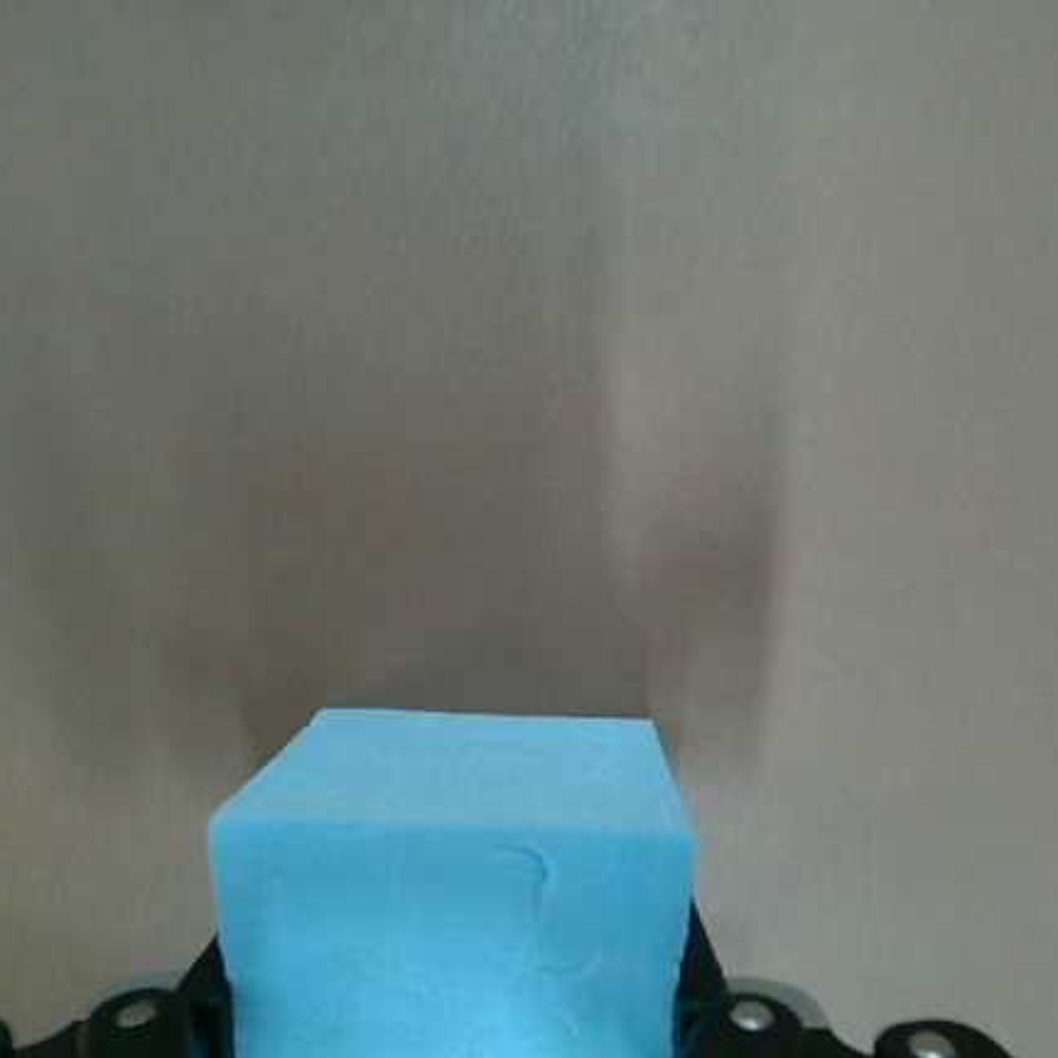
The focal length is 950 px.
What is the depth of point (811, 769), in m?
0.177
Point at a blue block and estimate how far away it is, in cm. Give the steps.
Pixel: (455, 894)
Opposite edges: (222, 943), (683, 943)
Span in the image = 683 - 222 = 461 px
Physical span: about 6.2 cm
Depth = focal length * physical span / span in the image = 950 * 6.2 / 461 = 12.8 cm
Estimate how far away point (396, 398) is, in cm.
16.2
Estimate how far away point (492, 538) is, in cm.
16.7
